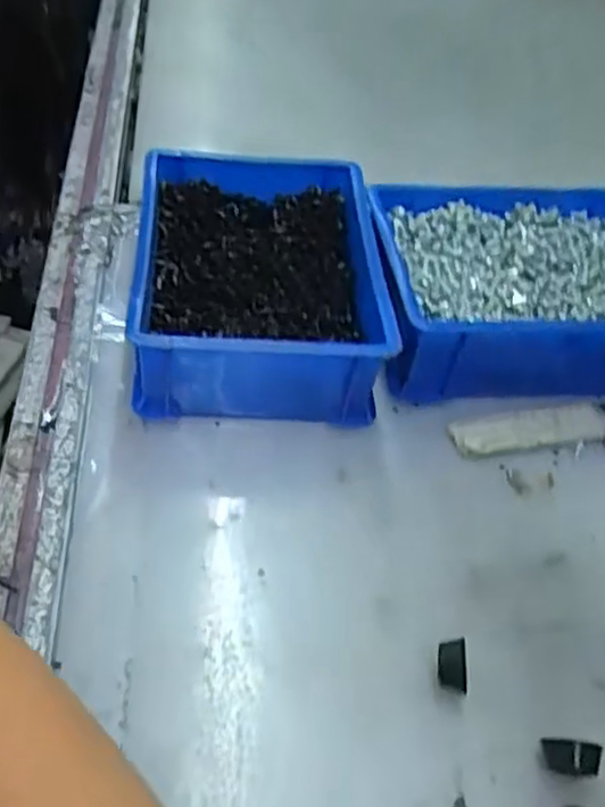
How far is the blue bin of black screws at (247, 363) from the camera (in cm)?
50.4
